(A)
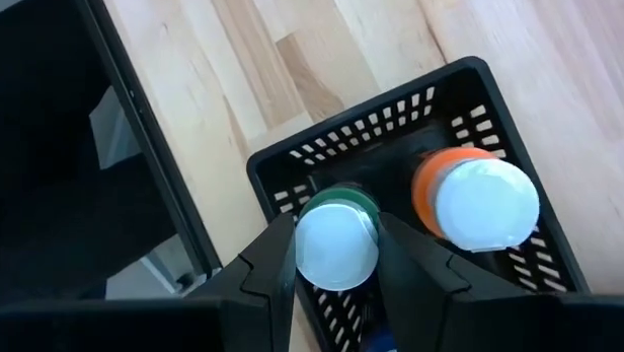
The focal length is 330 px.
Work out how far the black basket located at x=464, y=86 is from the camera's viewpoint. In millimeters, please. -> ~146 mm
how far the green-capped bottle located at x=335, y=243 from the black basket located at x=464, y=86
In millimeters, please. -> ~99 mm
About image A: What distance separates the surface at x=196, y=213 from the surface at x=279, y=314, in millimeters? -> ~172 mm
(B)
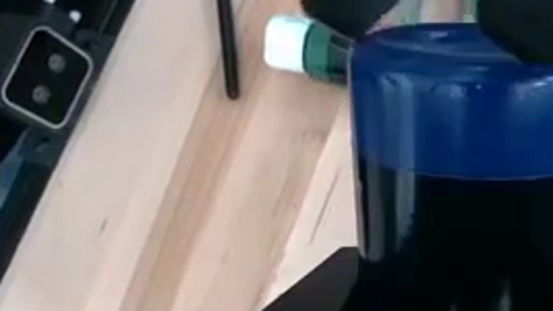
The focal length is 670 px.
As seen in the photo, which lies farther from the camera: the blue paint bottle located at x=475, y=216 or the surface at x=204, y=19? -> The surface at x=204, y=19
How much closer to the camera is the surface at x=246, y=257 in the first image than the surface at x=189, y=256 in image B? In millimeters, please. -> 275 mm
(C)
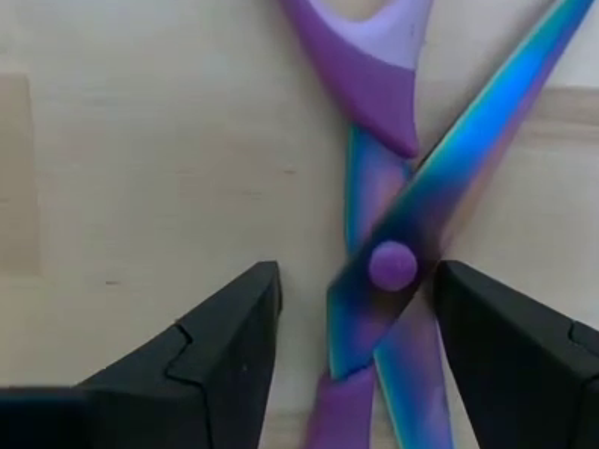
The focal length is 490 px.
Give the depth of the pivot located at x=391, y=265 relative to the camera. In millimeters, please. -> ~95 mm
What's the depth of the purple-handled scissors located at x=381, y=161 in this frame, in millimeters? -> ~93 mm
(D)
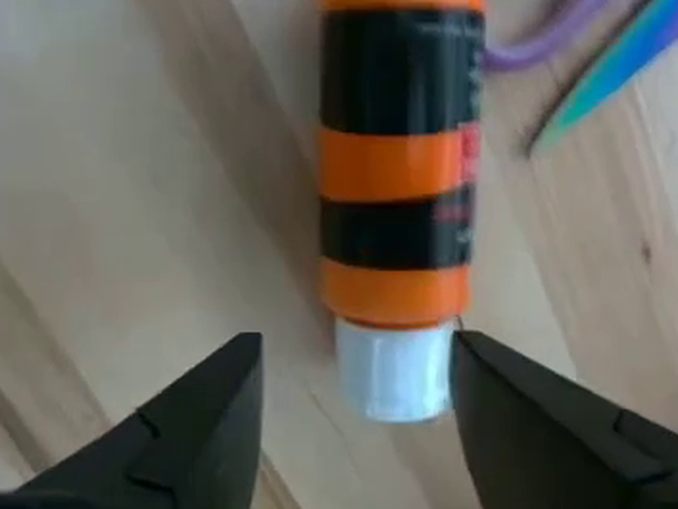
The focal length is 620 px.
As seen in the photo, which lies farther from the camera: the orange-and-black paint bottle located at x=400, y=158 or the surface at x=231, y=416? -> The orange-and-black paint bottle located at x=400, y=158
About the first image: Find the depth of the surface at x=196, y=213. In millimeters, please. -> ~227 mm
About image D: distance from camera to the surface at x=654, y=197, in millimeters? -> ~181 mm
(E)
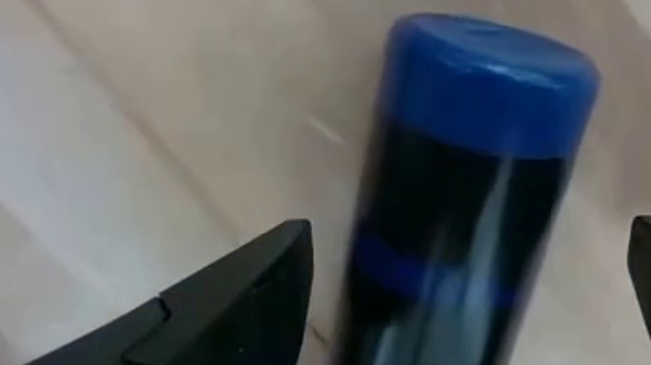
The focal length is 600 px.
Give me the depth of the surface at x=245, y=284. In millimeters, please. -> ~83 mm
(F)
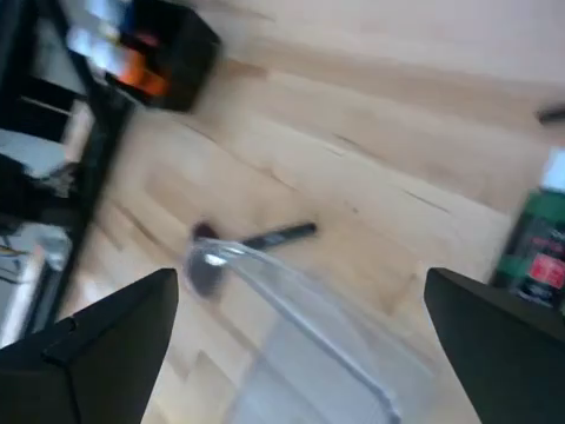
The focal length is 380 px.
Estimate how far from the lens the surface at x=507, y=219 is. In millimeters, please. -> ~224 mm
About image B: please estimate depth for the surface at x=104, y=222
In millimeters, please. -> ~372 mm
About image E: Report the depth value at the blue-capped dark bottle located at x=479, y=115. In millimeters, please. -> ~79 mm
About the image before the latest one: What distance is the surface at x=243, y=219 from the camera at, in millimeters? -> ~139 mm
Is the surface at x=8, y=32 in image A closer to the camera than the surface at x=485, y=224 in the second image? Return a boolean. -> False
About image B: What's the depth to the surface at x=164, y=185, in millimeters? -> ~367 mm
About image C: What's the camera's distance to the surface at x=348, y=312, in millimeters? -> ~98 mm
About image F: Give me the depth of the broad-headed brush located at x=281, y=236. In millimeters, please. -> ~314 mm
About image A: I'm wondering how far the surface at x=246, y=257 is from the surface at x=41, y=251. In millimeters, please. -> ~570 mm
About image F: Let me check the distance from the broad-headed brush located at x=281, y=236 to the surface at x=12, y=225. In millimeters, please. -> ~367 mm
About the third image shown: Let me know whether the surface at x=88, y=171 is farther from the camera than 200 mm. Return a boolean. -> False
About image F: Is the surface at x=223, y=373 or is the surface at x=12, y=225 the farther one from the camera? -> The surface at x=12, y=225
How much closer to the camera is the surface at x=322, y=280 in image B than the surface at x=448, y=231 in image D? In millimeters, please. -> 37 mm
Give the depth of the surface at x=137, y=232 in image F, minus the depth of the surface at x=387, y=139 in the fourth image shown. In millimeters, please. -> 338 mm
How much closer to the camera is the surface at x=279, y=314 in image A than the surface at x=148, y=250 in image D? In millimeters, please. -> 75 mm
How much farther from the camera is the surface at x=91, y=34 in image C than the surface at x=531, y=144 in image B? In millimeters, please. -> 25 mm
